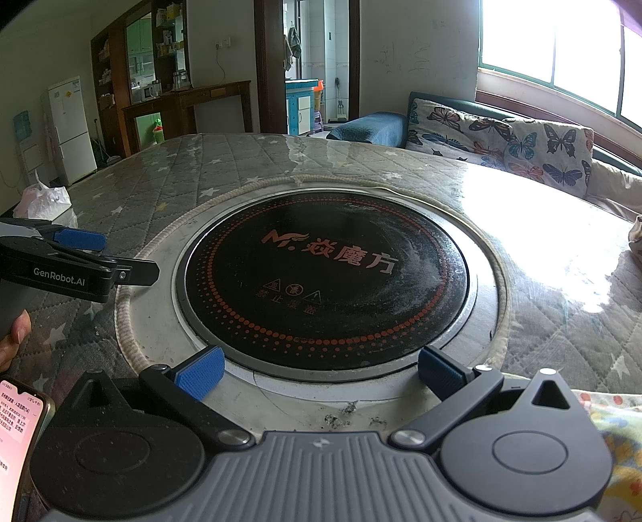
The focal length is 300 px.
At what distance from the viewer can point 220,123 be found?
2.36 meters

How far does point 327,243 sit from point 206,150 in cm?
39.8

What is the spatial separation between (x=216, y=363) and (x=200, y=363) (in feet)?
0.05

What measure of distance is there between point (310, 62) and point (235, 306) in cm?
463.2

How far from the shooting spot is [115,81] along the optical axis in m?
3.06

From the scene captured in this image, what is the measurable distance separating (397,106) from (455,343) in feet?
6.55

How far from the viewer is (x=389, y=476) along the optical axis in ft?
0.15

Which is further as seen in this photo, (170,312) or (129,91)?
(129,91)

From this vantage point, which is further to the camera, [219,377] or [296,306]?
[296,306]

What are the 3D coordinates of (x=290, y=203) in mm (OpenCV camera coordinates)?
(-32, -79, 313)

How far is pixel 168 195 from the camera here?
0.34 metres

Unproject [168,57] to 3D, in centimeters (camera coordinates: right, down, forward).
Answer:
(-181.0, -263.1, 250.5)

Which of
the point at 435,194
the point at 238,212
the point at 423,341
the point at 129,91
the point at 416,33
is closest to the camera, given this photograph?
the point at 423,341

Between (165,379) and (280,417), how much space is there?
76 millimetres

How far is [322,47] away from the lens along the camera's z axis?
341.2 cm

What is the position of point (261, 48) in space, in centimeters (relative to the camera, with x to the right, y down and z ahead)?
(-47.0, -185.7, 186.7)

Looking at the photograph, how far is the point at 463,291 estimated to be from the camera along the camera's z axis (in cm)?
20.6

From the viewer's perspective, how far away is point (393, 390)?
0.484 feet

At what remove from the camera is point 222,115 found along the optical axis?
7.537 ft

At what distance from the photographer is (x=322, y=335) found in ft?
0.58

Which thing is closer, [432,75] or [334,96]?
[432,75]

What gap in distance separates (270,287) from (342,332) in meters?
0.06

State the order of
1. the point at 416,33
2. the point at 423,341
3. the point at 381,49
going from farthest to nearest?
1. the point at 381,49
2. the point at 416,33
3. the point at 423,341
